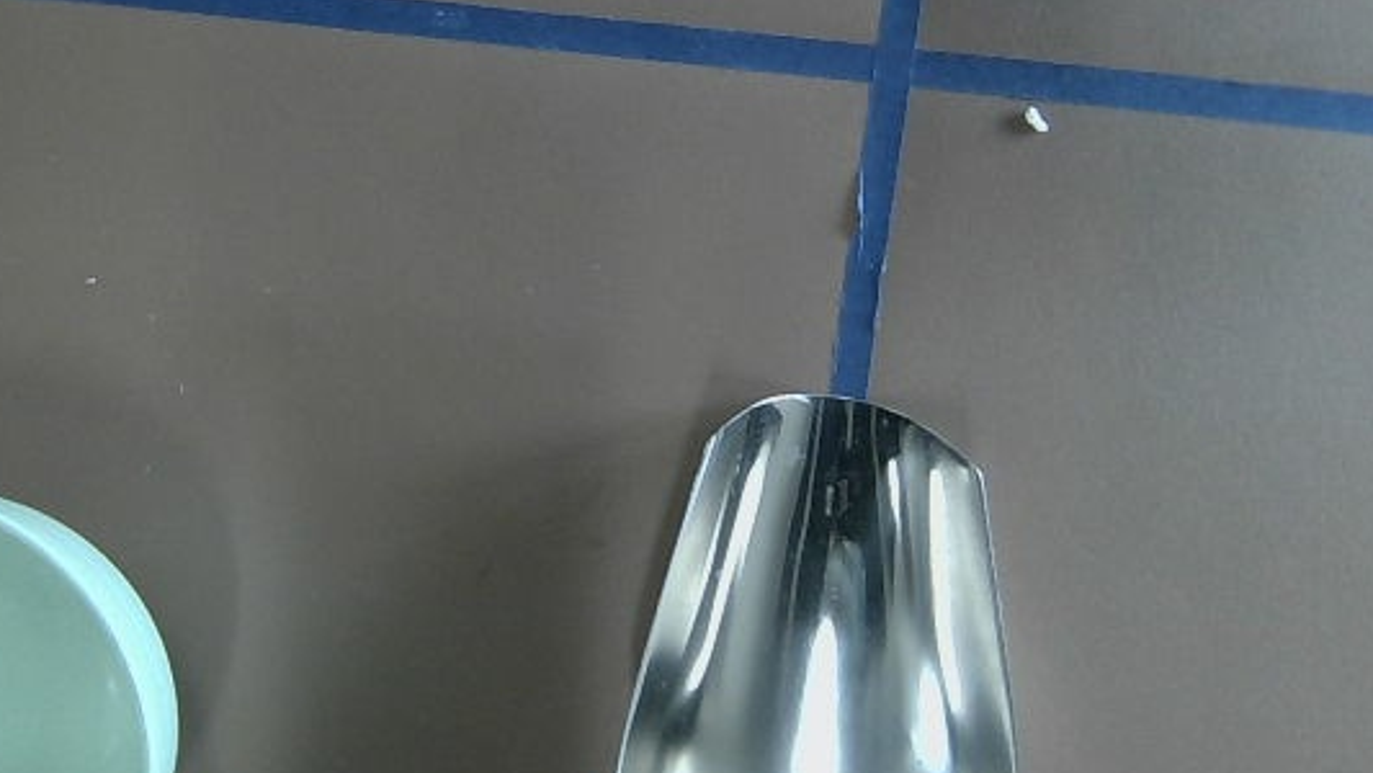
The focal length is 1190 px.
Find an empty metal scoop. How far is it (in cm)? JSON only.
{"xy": [825, 691], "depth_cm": 30.2}
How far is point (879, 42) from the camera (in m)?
0.316
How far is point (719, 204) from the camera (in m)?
0.322
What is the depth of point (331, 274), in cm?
33.3
